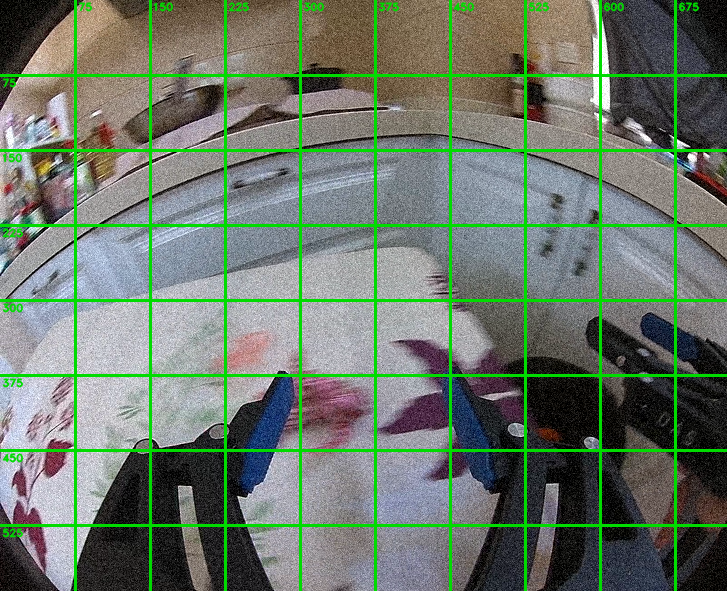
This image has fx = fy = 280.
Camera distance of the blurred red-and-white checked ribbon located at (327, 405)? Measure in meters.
0.162
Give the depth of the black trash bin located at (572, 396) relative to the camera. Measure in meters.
0.385
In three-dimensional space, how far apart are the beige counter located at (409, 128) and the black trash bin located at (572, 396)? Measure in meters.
0.656
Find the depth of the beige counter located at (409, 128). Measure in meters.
0.544
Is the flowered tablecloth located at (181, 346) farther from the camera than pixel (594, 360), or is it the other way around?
pixel (594, 360)
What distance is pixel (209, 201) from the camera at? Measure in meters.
0.467
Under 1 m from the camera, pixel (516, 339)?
yes
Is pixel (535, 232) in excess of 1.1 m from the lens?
no
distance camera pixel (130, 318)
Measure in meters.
0.289
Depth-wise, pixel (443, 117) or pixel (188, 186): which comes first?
pixel (188, 186)
